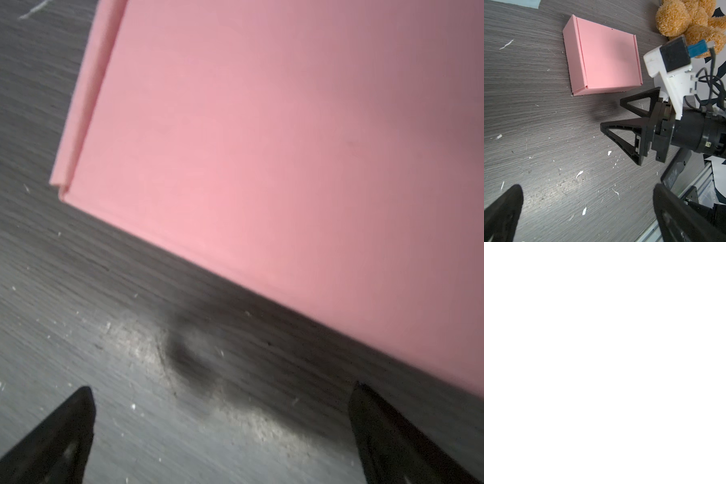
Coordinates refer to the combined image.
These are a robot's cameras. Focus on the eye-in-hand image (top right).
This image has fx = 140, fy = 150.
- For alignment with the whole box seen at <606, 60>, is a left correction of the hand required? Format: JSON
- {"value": false}
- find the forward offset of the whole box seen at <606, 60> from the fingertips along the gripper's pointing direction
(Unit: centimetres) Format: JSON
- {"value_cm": 18.3}
